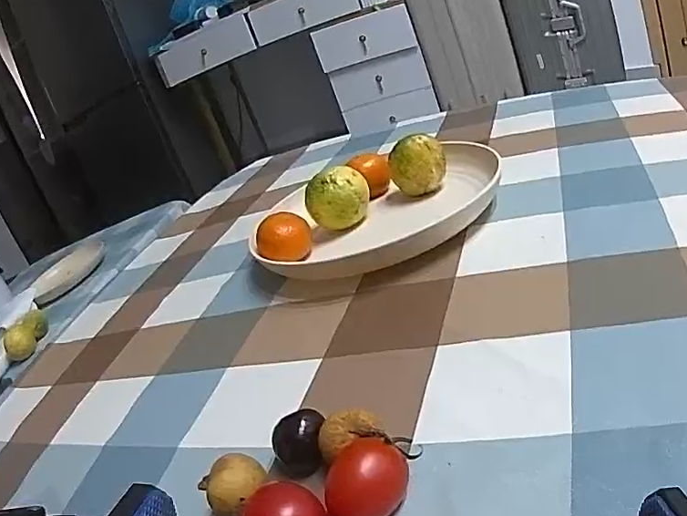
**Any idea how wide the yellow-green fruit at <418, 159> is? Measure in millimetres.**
43 mm

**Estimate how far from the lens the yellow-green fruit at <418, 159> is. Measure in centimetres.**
41.1 cm

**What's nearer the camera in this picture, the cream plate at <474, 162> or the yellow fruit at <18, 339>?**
The cream plate

